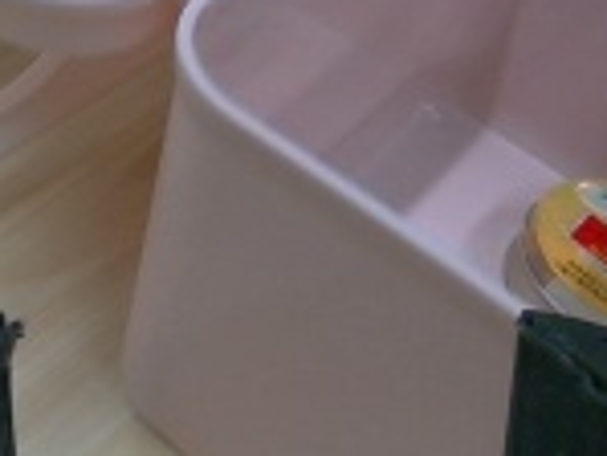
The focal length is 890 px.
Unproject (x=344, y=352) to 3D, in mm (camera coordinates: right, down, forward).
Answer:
(8, 27, 192)

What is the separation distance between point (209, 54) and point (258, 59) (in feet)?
0.084

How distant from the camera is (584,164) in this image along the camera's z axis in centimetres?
36.8

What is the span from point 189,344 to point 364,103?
130 mm

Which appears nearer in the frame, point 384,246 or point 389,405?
point 384,246

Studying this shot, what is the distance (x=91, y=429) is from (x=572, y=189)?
7.64 inches

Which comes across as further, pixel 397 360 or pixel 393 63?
pixel 393 63

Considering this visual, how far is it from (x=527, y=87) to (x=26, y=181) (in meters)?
0.197

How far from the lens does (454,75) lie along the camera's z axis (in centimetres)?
36.9

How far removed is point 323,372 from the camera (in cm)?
19.9

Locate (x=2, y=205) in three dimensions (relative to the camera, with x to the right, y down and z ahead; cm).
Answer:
(-10.1, -0.8, 28.8)

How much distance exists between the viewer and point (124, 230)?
11.70 inches

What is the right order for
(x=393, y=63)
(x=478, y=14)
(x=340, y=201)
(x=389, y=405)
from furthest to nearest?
(x=478, y=14) → (x=393, y=63) → (x=389, y=405) → (x=340, y=201)

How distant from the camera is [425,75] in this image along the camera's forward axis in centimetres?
36.0

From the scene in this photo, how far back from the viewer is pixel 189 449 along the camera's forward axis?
0.247 meters

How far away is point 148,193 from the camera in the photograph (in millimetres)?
312

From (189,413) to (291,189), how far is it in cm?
9.1

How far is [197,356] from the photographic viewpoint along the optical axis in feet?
0.727

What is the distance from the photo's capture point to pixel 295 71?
24.5 cm

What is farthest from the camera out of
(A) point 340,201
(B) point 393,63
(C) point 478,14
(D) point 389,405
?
(C) point 478,14

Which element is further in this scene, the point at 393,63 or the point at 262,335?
the point at 393,63

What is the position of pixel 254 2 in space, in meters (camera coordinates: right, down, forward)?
(-0.012, -0.050, 0.203)

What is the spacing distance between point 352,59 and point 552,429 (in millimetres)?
198
